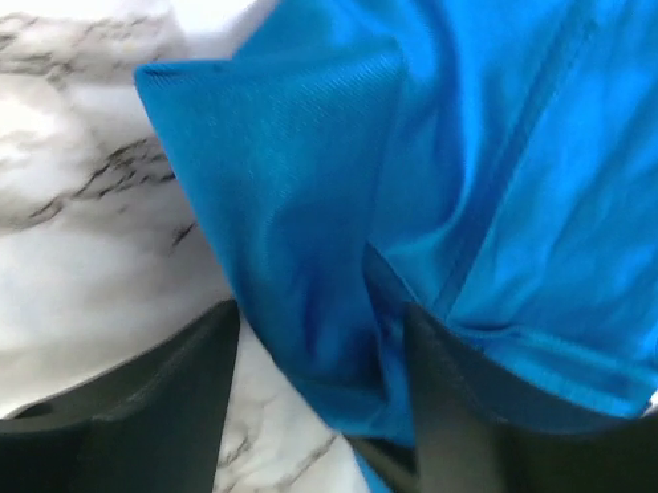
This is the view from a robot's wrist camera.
### Along the viewing direction, how far away is the point at (463,229)? (Unit: cm)
17.7cm

### Distance of the point at (29,272) from the lens? (Unit: cm)
12.7cm

### How far back from the lens is the point at (32,151)? (Unit: cm)
11.7cm

### I want to know how far the point at (153,135) is from the camera. (Unit: cm)
12.6cm

### At what distance from the camera does the point at (130,264) appear? (Unit: cm)
13.6cm

